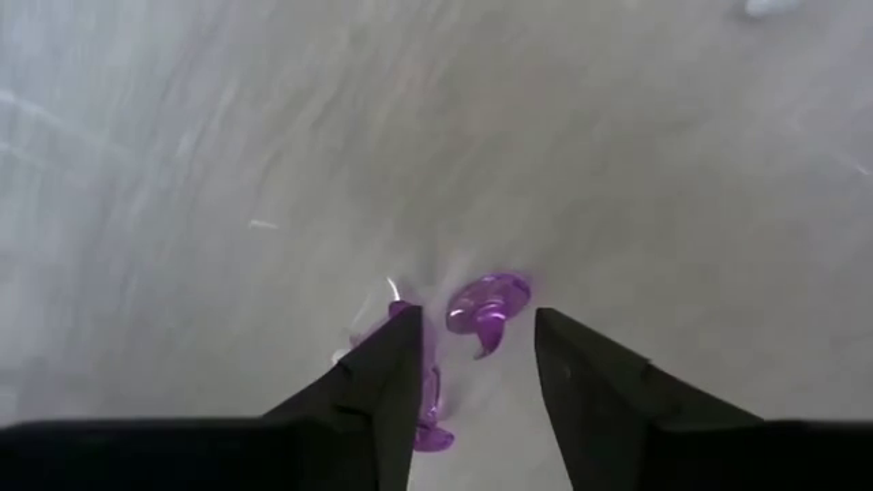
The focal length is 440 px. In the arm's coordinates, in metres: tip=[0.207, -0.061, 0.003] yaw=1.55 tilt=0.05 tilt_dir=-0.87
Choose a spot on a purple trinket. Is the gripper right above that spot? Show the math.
Purple trinket: pixel (486, 306)
Where the gripper would land: (479, 305)
Error right in the image ~ 0.002 m
Error up in the image ~ 0.000 m
Image right, in the arm's axes = (cos(yaw), sin(yaw)) = (cos(1.55), sin(1.55)) = (0.021, 1.000)
Image up, in the arm's axes = (-sin(yaw), cos(yaw)) = (-1.000, 0.021)
Move = error right * image right + error up * image up = 0.002 * (0.021, 1.000) + 0.000 * (-1.000, 0.021) = (0.000, 0.002) m
New position = tip + move = (0.207, -0.061) + (0.000, 0.002) = (0.207, -0.059) m
Distance to move = sqrt(0.000**2 + 0.002**2) = 0.002 m
Lined up (within 0.02 m)? 0.002 < 0.02, so yes
